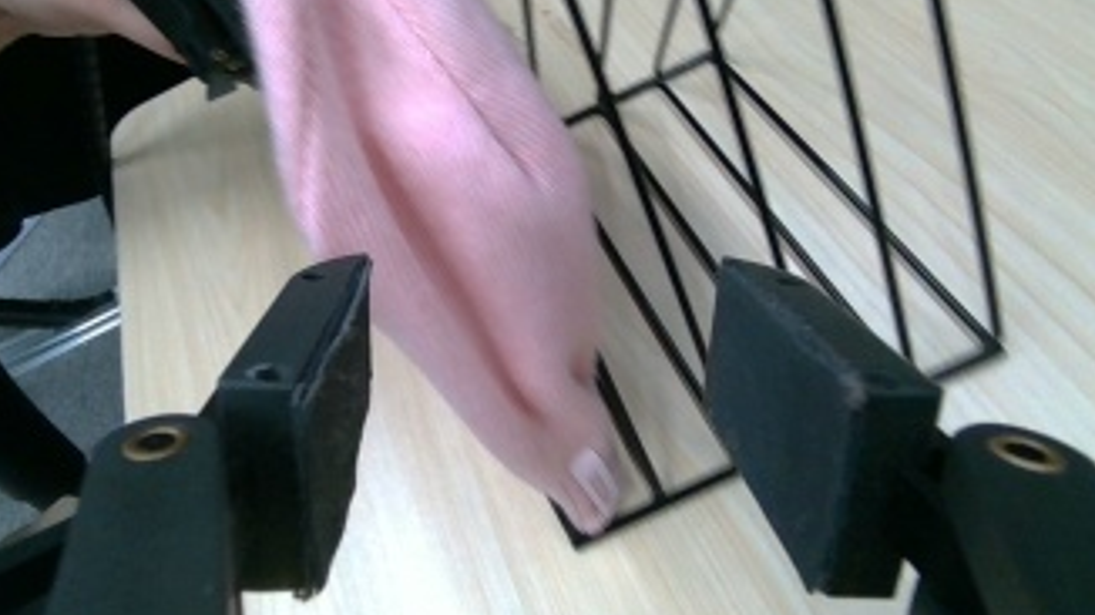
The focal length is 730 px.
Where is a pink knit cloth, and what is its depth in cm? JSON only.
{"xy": [428, 159], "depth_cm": 16.3}
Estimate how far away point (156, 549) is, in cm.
5.5
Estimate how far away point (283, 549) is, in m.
0.07
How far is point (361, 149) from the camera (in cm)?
16.1
